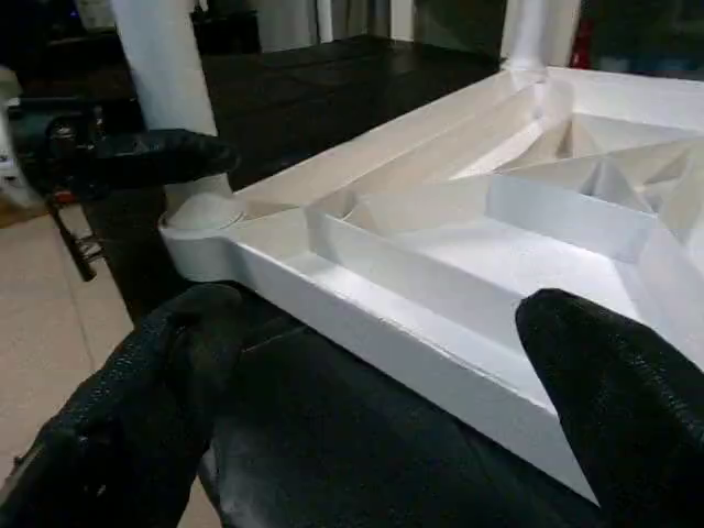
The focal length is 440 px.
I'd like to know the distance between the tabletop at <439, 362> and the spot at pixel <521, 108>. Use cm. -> 38.9
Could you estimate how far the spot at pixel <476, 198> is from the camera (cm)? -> 33.1
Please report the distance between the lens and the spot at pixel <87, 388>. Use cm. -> 6.3
